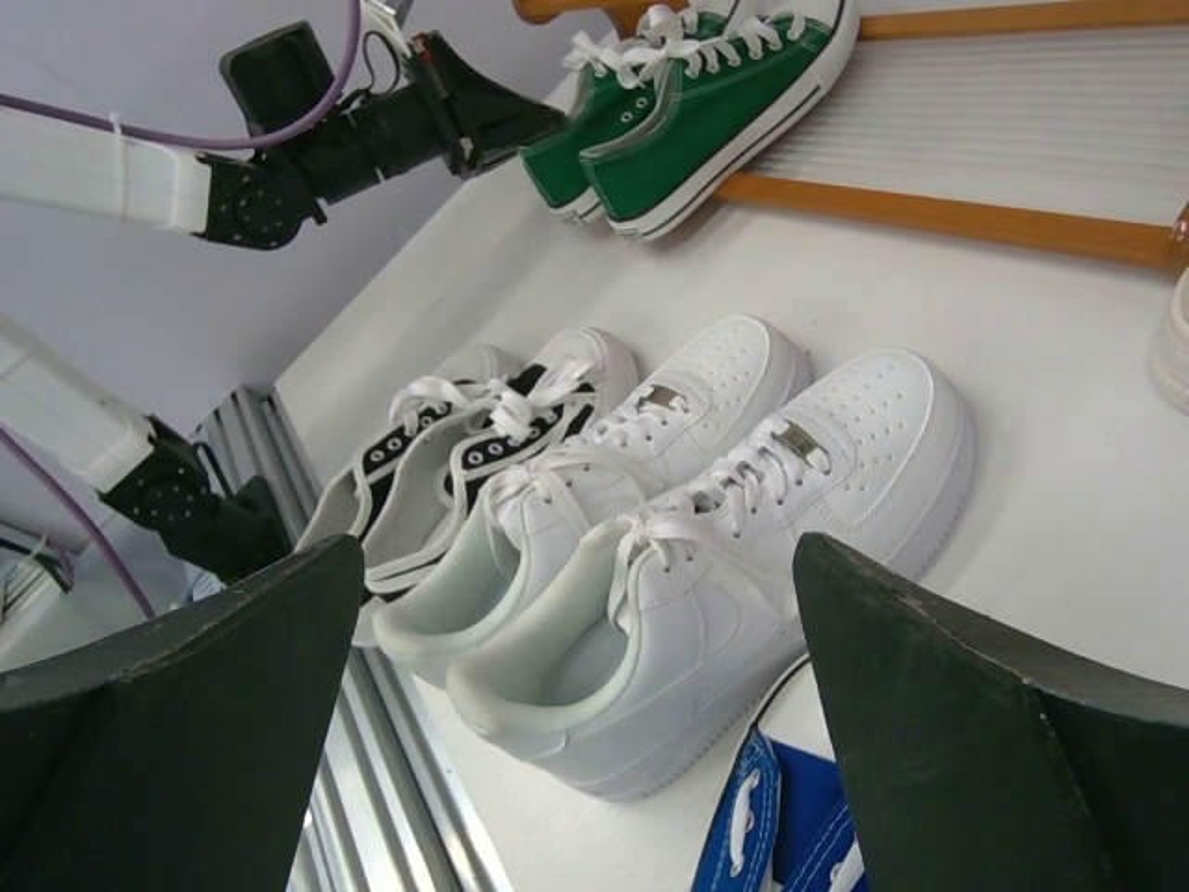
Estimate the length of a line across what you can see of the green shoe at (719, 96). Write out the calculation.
Real size ≈ 10.1 cm
Endpoints: (672, 42), (763, 147)
Size in the image = sqrt((763 - 672)^2 + (147 - 42)^2) = 139 px
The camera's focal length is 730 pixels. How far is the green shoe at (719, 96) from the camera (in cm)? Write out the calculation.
Distance from the camera = focal length * real size / size in the image = 730 * 10.1 / 139 = 53.0 cm
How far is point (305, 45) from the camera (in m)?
0.484
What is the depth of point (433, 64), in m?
0.515
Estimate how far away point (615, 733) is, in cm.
31.6
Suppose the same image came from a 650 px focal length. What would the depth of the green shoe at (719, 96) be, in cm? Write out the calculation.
Distance from the camera = focal length * real size / size in the image = 650 * 10.1 / 139 = 47.2 cm
